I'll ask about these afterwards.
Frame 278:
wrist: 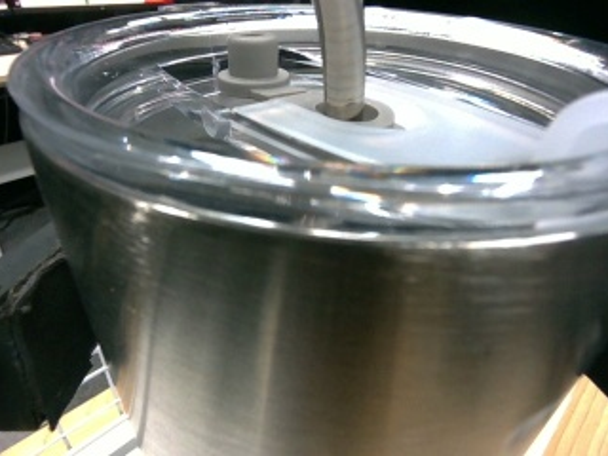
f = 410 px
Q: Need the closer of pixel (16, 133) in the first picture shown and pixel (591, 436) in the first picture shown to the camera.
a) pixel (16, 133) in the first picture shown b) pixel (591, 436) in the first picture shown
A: b)
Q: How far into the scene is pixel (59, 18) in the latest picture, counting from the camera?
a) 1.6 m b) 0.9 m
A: a)
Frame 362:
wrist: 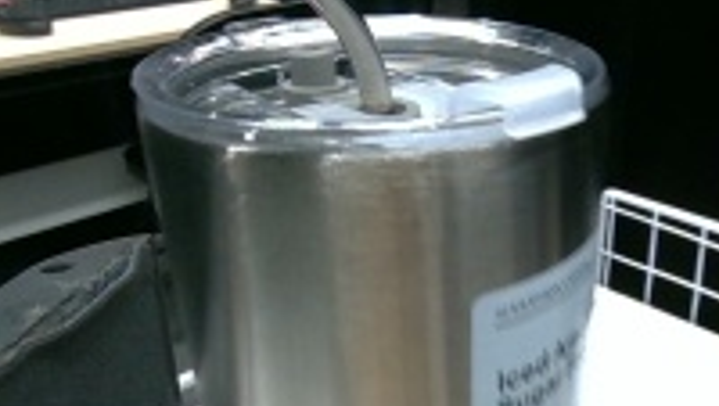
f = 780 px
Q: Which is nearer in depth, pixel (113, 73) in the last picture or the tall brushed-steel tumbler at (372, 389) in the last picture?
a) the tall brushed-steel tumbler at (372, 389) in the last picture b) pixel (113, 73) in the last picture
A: a)
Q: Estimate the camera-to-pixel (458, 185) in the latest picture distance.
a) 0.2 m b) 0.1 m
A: b)
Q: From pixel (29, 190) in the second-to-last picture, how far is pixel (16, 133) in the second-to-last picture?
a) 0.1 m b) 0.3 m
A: b)
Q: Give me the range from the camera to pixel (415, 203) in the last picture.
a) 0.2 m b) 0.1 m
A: b)
